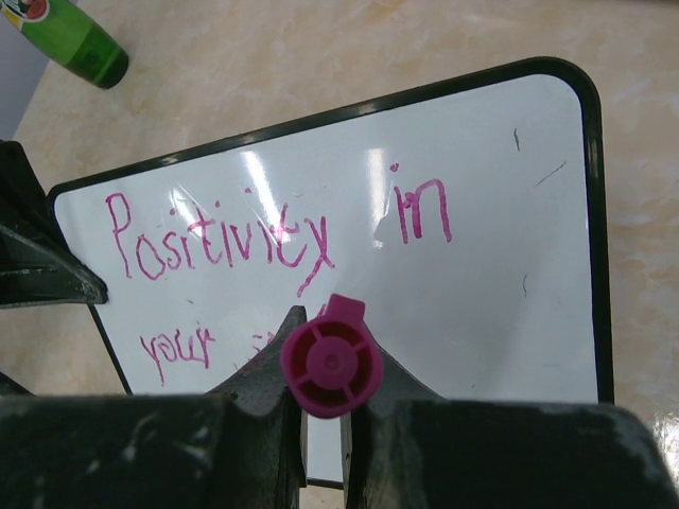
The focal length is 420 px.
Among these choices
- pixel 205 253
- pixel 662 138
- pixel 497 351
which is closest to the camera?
pixel 497 351

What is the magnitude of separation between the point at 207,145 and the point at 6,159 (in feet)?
0.55

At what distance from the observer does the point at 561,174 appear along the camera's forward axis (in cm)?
14.7

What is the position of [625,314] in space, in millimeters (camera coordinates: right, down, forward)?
(162, 32, 232)

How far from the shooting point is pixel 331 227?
7.44 inches

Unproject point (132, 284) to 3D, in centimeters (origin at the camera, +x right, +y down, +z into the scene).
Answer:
(-12.8, 1.6, 25.5)

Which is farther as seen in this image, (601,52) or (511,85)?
(601,52)

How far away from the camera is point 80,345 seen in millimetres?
421

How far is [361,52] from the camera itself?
372 mm

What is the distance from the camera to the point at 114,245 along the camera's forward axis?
24.8 cm

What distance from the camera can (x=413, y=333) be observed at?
0.631ft

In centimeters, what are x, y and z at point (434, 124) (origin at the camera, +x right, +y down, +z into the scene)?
(3.6, -5.1, 15.7)

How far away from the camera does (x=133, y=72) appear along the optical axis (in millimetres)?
524

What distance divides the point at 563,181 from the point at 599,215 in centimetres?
1.8

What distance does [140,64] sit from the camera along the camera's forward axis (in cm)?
52.3

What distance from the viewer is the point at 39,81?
2.168ft

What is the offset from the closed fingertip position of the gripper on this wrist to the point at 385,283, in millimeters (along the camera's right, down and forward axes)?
(25, -9, 39)

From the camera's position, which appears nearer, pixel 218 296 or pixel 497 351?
pixel 497 351

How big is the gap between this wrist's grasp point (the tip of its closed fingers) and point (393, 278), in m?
0.05

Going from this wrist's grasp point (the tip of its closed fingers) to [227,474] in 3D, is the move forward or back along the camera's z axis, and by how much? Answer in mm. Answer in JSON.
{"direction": "back", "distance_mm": 117}

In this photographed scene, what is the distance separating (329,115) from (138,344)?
200 mm

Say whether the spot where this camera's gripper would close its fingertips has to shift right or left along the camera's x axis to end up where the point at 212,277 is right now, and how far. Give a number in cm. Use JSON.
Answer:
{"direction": "left", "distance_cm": 6.5}

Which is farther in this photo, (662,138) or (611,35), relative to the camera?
(611,35)

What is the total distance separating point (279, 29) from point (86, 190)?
28.7cm

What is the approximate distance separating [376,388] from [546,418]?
0.05 meters

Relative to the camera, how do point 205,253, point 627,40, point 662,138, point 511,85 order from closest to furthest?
point 511,85 < point 205,253 < point 662,138 < point 627,40

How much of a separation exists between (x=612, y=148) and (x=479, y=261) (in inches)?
6.43
